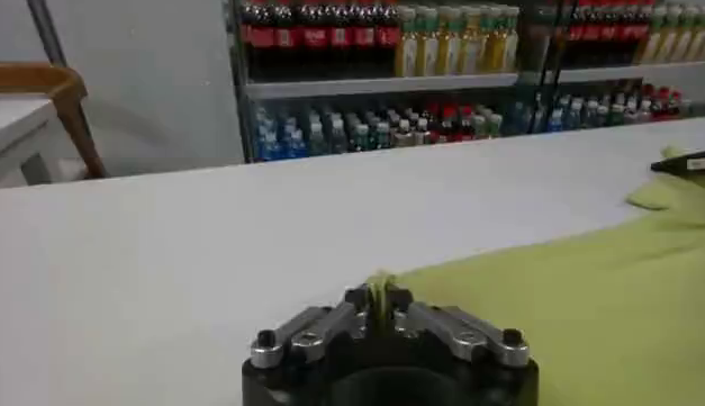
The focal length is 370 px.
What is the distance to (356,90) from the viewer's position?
3.624 ft

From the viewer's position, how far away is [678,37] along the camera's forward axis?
1397mm

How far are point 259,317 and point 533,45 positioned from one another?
1297mm

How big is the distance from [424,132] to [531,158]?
2.784 feet

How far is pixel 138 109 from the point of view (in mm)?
1526

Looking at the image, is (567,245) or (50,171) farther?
(50,171)

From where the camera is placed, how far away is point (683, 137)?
48.6 cm

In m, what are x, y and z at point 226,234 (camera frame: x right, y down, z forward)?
(-0.095, 0.024, 0.281)

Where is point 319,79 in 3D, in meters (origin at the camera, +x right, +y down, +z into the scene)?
(-0.093, -0.354, 1.067)

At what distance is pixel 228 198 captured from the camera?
0.330m

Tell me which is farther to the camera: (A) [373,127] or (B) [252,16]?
(A) [373,127]

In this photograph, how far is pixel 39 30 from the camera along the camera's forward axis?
132.2 centimetres

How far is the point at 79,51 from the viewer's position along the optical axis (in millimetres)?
1387

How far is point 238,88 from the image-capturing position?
946 millimetres

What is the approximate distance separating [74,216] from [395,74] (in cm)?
100.6

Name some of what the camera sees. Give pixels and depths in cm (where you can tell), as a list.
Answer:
- fabric [379,291]
- shirt [579,300]: 22.4 cm

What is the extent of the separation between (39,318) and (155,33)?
59.57 inches

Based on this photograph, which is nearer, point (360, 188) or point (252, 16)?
point (360, 188)
